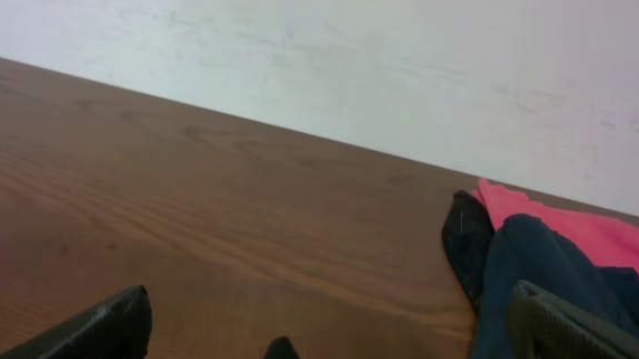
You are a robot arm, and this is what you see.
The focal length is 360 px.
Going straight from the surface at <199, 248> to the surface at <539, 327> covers 32.0 centimetres.
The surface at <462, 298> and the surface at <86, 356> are 34.1 centimetres apart.
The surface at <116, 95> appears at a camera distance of 65.4 centimetres.
